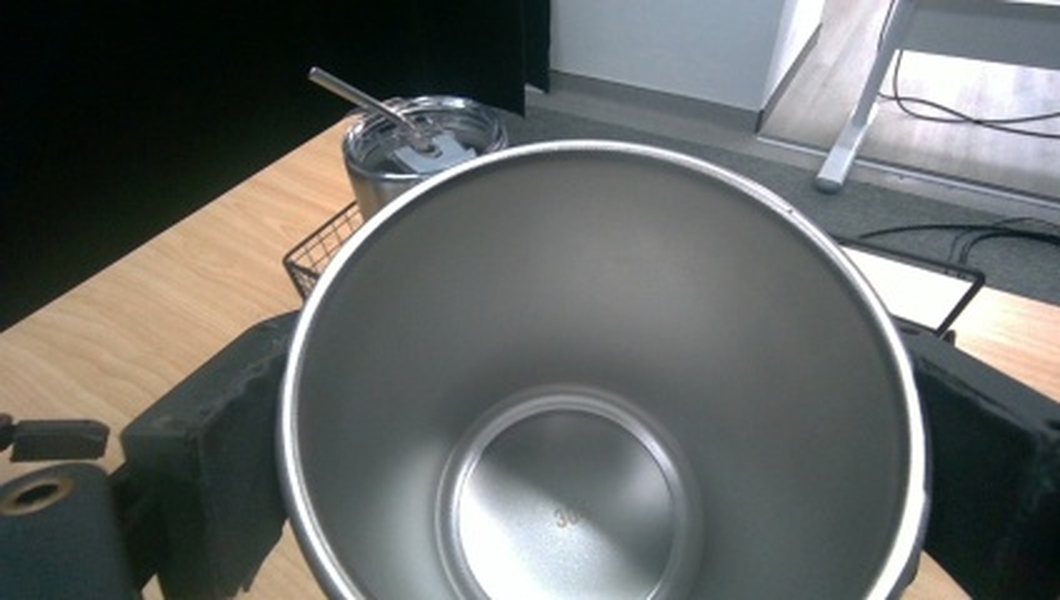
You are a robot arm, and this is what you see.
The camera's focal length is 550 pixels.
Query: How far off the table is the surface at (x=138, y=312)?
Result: Its height is 0.000 metres.
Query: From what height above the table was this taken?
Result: It's 0.308 metres up.
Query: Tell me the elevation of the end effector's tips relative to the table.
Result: The drop is 0.222 metres.
